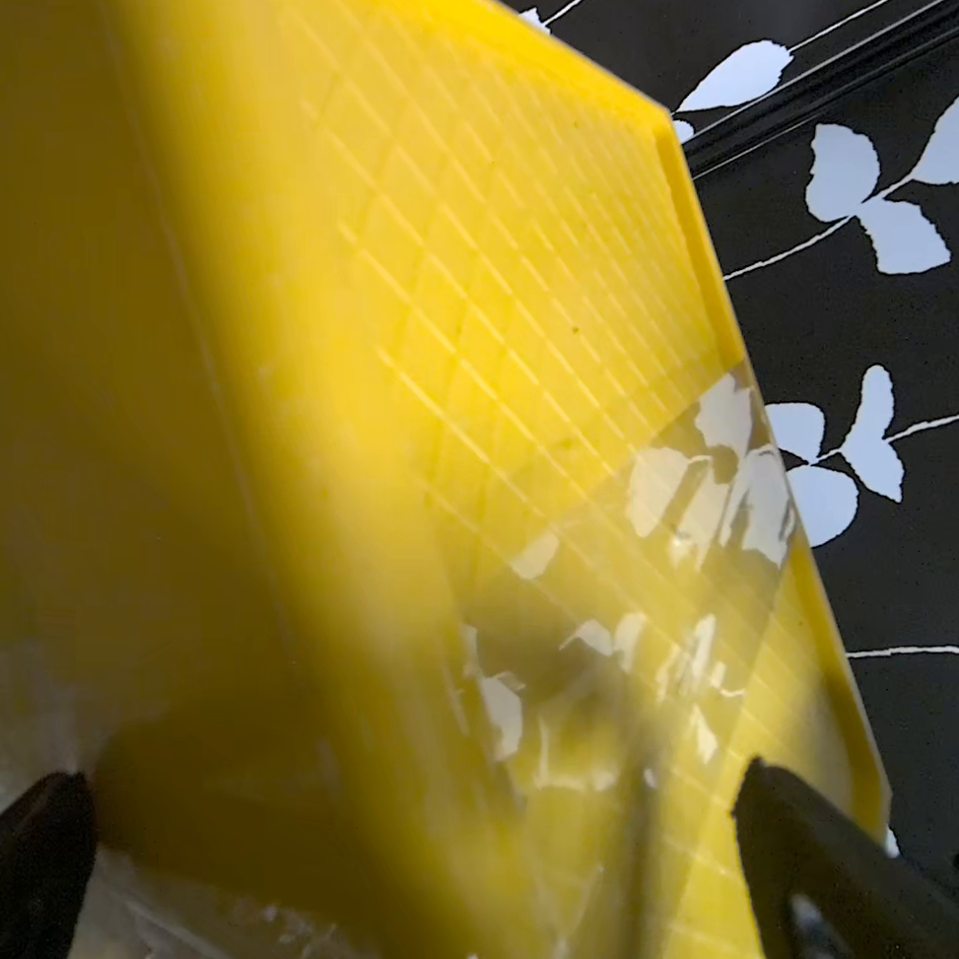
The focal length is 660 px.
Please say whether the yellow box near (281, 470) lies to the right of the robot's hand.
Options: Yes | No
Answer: No
